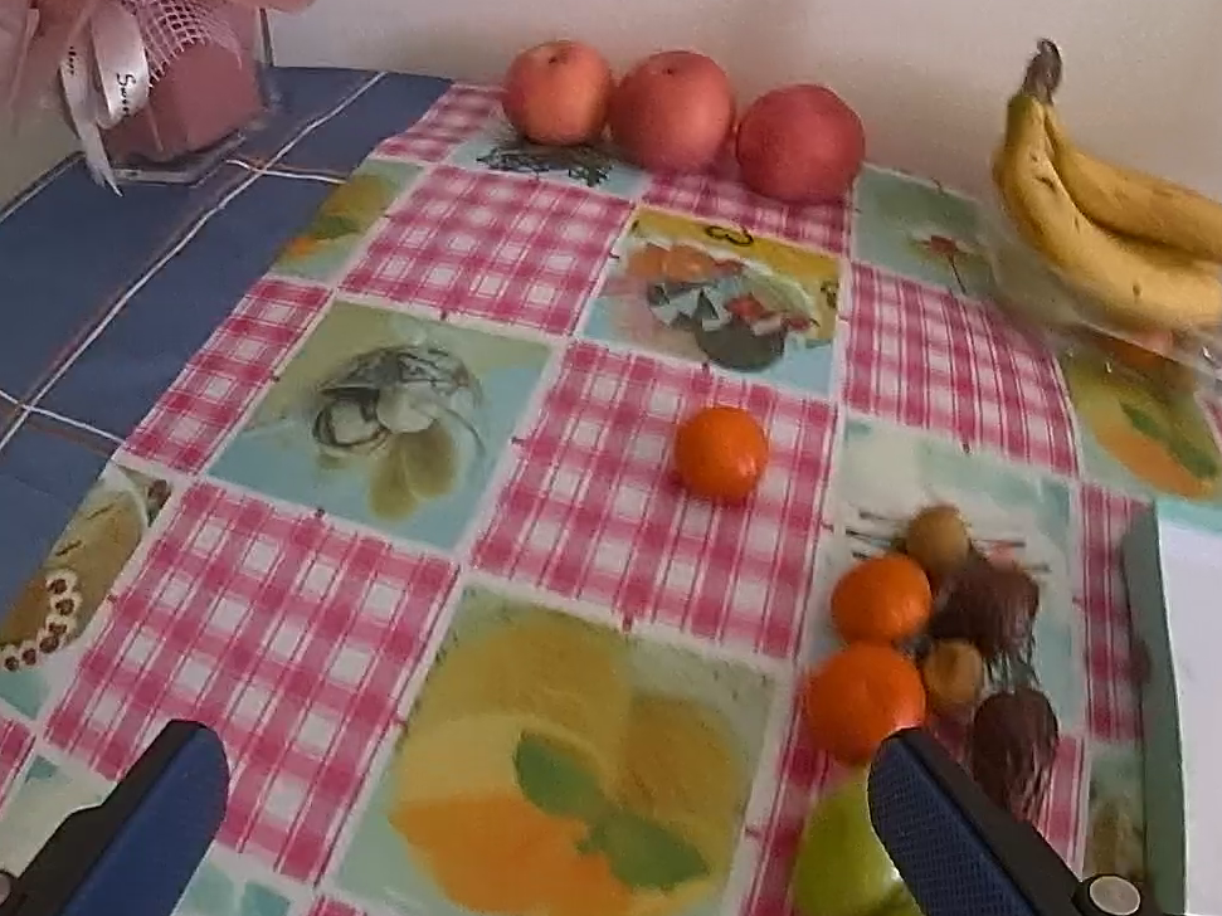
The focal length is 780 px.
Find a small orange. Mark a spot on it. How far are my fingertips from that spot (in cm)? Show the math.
Where the fingertips would meet: pixel (540, 701), depth ≈ 13.1 cm
Small orange: pixel (720, 446), depth ≈ 27.4 cm
Forward = object depth - fingertip depth = 27.4 - 13.1 = 14.3 cm
Right of the fingertips ≈ 6.5 cm
Down from the fingertips ≈ -5.4 cm
Total distance = sqrt(forward^2 + right^2 + down^2) = sqrt(14.3^2 + 6.5^2 + (-5.4)^2) = 16.6 cm
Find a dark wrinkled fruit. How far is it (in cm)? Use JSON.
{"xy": [1014, 735], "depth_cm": 20.6}
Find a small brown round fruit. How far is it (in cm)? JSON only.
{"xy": [938, 536], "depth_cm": 26.1}
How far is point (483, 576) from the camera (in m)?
0.27
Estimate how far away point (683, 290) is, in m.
0.36
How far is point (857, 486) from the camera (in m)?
0.30
